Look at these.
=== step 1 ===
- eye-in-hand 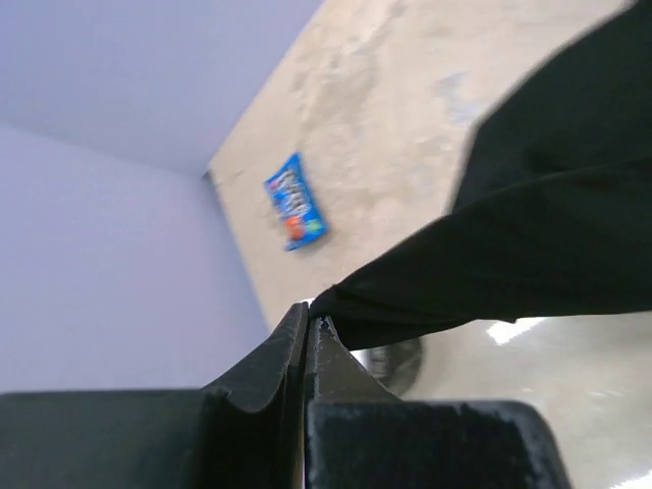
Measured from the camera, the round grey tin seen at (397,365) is 34.3 centimetres away.
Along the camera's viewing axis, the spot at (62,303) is 40.2 centimetres out.
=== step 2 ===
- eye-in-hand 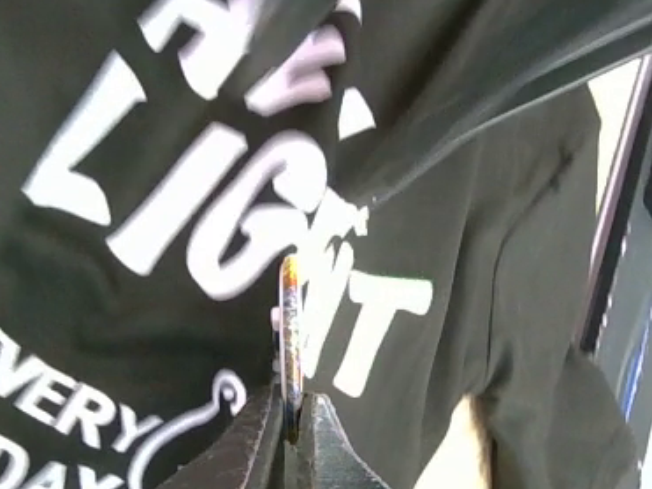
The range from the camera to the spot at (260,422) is 12.1 centimetres.
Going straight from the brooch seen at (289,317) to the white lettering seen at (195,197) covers 6.7 centimetres.
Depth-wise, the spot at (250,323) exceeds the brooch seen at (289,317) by 5.7 centimetres.
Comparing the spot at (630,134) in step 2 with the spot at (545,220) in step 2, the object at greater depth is the spot at (630,134) in step 2.
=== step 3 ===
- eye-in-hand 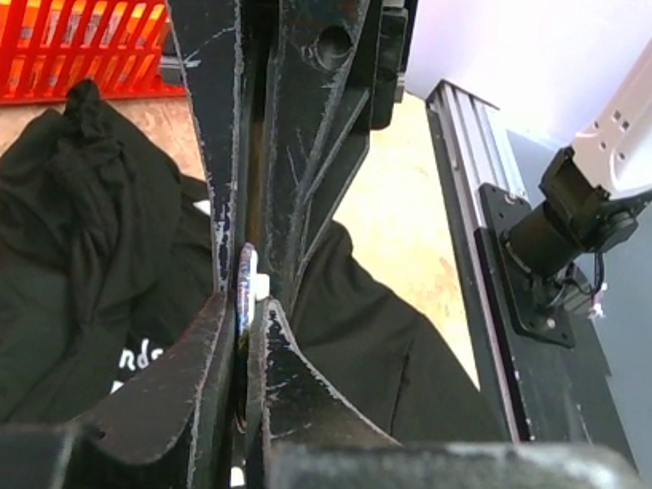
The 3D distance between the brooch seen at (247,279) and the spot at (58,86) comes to 36.8 centimetres.
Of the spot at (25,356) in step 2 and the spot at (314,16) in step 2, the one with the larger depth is the spot at (314,16) in step 2.
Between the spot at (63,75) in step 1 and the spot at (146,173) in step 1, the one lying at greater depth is the spot at (146,173) in step 1.
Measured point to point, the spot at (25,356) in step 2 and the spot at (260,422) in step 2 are 7.3 centimetres apart.
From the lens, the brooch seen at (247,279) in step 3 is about 14.5 centimetres away.
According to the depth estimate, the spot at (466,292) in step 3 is 59.7 centimetres from the camera.
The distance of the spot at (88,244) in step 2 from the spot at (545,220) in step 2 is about 24.3 centimetres.
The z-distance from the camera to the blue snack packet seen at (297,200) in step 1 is 48.6 centimetres.
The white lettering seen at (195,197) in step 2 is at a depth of 19.9 centimetres.
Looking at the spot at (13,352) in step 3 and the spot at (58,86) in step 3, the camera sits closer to the spot at (13,352) in step 3.
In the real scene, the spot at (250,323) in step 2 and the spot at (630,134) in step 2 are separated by 36.3 centimetres, point to point.
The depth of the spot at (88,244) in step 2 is 17.5 centimetres.
